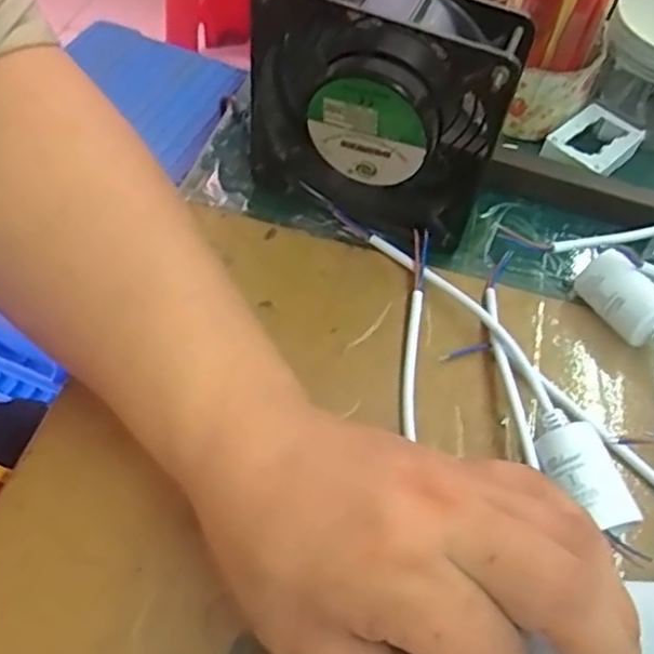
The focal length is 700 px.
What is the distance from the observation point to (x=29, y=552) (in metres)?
0.27

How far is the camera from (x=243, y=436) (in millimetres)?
232

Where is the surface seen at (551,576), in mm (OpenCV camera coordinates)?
(62, 69, 193)

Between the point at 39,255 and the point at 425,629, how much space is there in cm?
19.4

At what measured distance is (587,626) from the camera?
189mm

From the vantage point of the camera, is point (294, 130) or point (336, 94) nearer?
point (336, 94)

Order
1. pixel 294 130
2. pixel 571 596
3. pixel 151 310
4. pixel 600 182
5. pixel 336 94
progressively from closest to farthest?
pixel 571 596 → pixel 151 310 → pixel 336 94 → pixel 294 130 → pixel 600 182

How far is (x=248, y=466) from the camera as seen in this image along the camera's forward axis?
0.737 ft

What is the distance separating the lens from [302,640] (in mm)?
212

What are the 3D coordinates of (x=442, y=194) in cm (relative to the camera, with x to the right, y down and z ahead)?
(6.1, -7.0, 36.3)

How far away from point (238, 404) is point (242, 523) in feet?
0.14

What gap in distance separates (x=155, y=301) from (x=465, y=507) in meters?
0.14

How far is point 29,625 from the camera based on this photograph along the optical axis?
0.833ft

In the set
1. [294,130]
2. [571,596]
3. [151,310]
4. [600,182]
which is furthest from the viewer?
[600,182]

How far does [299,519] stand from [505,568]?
0.06m

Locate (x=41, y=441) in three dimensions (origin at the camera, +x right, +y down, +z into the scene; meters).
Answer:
(-0.114, 0.046, 0.289)

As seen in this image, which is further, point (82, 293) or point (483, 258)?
point (483, 258)

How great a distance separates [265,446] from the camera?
225 mm

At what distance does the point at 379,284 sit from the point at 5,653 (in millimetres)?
216

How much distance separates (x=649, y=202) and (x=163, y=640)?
1.043ft

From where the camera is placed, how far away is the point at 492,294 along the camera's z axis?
350 mm

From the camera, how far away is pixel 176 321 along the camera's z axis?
264 mm

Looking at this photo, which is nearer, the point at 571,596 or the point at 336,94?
the point at 571,596
